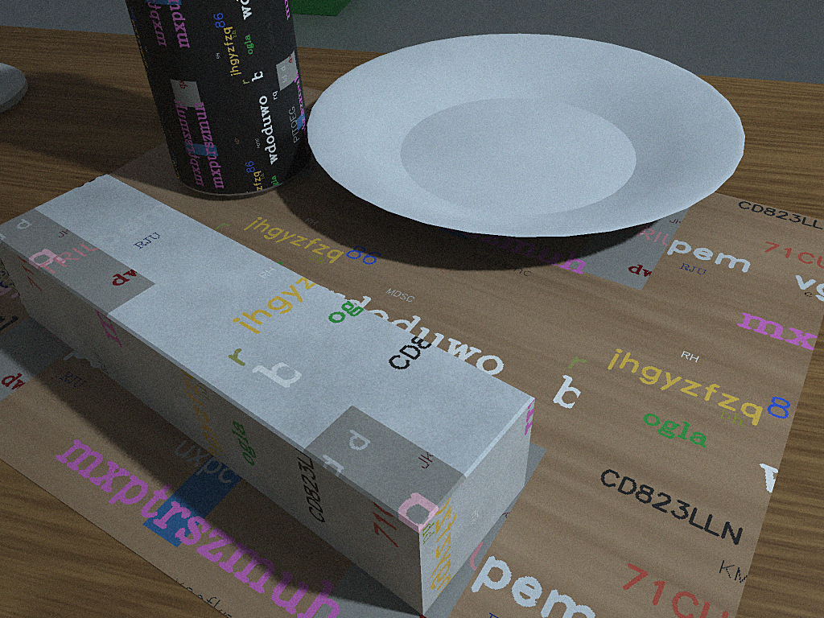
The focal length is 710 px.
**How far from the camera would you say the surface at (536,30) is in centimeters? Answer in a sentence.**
Its depth is about 273.4 centimetres.

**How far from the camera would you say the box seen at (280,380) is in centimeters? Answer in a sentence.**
Its depth is about 18.6 centimetres.

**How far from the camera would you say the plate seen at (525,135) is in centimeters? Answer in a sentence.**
Its depth is about 35.5 centimetres.

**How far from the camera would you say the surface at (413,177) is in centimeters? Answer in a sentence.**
Its depth is about 32.8 centimetres.

